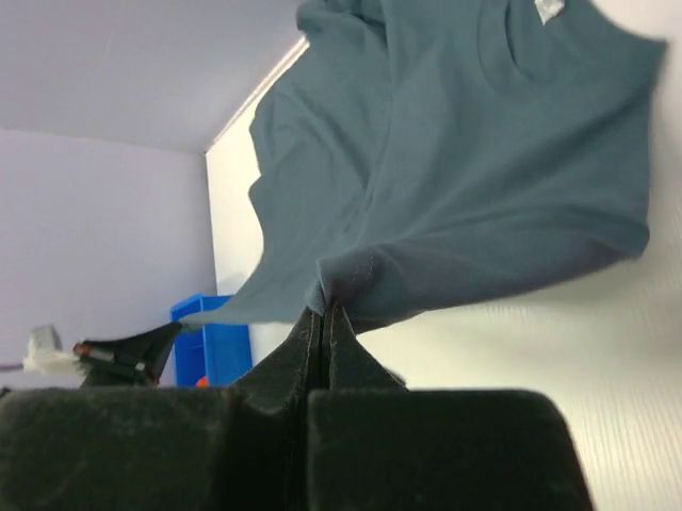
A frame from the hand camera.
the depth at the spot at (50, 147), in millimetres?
816 millimetres from the camera.
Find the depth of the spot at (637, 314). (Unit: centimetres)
I'd say 29.3 centimetres.
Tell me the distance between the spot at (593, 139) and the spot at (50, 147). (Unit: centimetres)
approx 92.8 centimetres
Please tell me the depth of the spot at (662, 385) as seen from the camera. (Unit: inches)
It's about 11.1 inches away.
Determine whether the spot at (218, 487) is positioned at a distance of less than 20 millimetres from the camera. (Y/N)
N.
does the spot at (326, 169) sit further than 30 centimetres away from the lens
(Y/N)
Y.
